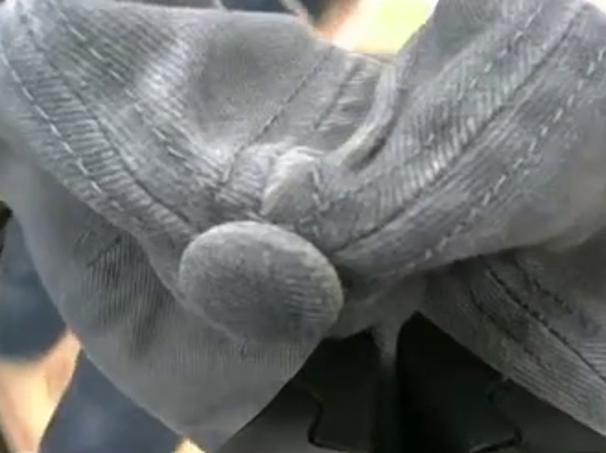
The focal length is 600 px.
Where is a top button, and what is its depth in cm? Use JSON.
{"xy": [260, 275], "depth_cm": 8.0}
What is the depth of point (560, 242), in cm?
9.4
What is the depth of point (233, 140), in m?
0.088
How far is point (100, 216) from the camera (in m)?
0.098
